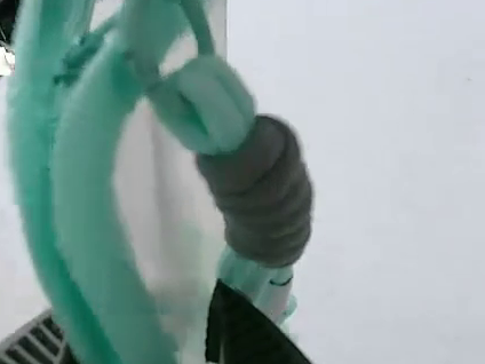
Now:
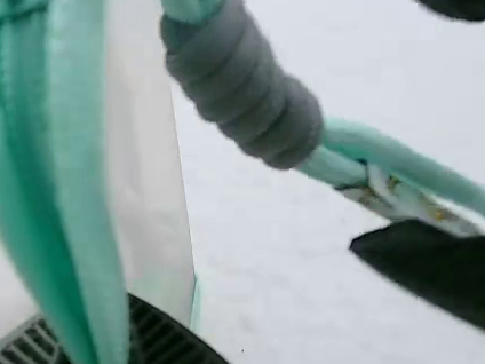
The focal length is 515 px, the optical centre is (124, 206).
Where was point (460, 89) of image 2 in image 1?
[385, 93]
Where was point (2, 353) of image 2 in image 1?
on the gripper
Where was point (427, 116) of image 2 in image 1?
[357, 124]
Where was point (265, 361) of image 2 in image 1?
out of view
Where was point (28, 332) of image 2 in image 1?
on the gripper
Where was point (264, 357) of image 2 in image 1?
out of view
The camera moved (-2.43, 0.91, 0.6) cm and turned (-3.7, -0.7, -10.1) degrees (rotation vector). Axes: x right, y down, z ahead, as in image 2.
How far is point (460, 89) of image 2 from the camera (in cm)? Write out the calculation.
Same point in image 1: (385, 93)
Lens distortion: small
Corrected for the turn = (385, 93) rotated by (3.7, 0.7, 10.1) degrees = (416, 106)
Disparity in x = 416 − 460 = -44 px
Pixels from centre = 416 − 124 = 292 px
Depth = (focal length × move right − pixels from centre × move ahead) / disparity = (515 × (-2.43) − 292 × 0.6) / (-44) = (-1251.45 − 175.2) / (-44) = -1426.65 / (-44) = 32.4 cm
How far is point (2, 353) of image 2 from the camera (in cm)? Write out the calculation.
Same point in image 1: it moves with the camera, so can't triangulate
Estimated depth ≈ 15.3 cm
